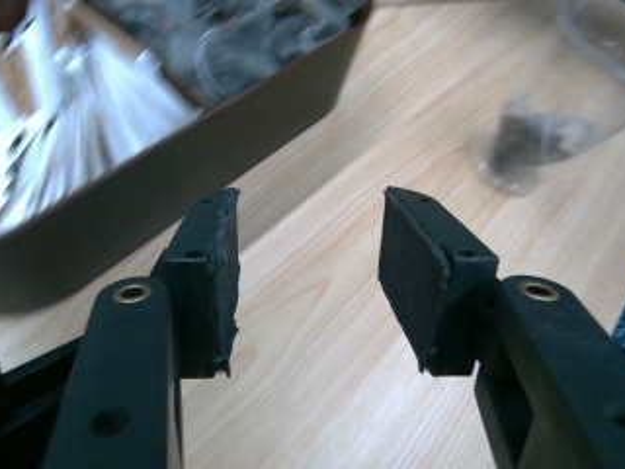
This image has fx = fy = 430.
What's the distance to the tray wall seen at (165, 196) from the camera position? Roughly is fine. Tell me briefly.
The range from the camera to the tray wall seen at (165, 196) is 7 inches.
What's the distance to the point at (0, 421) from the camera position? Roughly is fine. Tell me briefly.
The range from the camera to the point at (0, 421) is 2 inches.
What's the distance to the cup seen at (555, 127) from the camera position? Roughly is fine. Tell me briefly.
The range from the camera to the cup seen at (555, 127) is 8 inches.
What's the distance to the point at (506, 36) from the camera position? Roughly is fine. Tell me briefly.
The range from the camera to the point at (506, 36) is 14 inches.
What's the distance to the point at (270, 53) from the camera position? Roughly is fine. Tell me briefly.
The range from the camera to the point at (270, 53) is 8 inches.
